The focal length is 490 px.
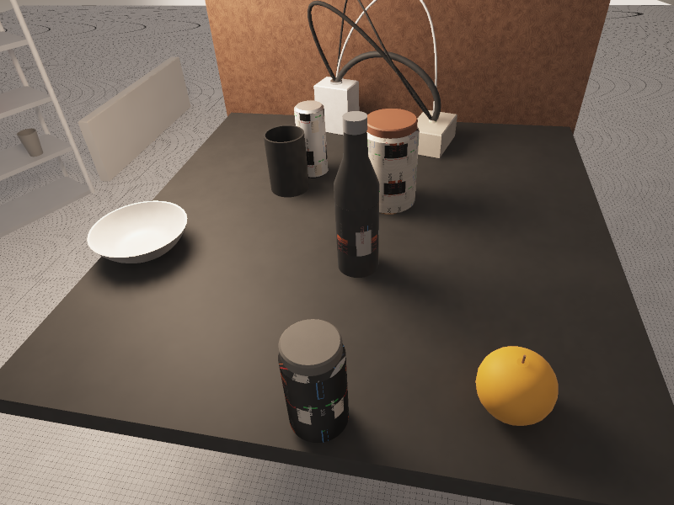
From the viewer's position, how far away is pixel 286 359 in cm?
43.7

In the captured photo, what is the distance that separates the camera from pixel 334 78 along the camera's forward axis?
1.021m

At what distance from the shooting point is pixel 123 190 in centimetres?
212.8

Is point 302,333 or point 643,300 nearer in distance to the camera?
point 302,333

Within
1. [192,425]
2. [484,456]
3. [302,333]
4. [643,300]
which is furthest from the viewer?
[643,300]

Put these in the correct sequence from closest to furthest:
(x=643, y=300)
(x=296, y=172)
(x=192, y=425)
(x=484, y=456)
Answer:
1. (x=484, y=456)
2. (x=192, y=425)
3. (x=296, y=172)
4. (x=643, y=300)

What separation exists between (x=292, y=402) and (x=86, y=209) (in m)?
1.866

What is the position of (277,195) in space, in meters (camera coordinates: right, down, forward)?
(-0.107, -0.103, 0.887)

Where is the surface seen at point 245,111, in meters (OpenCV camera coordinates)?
(-0.221, -0.341, 1.185)

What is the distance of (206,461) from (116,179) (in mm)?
1507

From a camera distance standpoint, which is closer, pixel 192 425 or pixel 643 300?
pixel 192 425

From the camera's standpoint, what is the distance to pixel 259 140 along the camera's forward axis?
1068 mm

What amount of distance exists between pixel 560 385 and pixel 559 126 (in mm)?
697

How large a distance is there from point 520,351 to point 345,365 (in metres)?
0.183

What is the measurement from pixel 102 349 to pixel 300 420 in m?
0.297

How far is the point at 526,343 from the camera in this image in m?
0.597

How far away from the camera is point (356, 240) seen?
661 mm

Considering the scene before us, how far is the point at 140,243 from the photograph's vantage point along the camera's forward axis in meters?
0.785

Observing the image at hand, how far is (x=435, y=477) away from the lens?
1.561ft

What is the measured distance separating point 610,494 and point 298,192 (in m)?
0.629

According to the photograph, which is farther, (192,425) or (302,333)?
(192,425)

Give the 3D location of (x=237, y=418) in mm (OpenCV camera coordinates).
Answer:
(-109, 181, 534)

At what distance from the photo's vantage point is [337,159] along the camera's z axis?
984mm
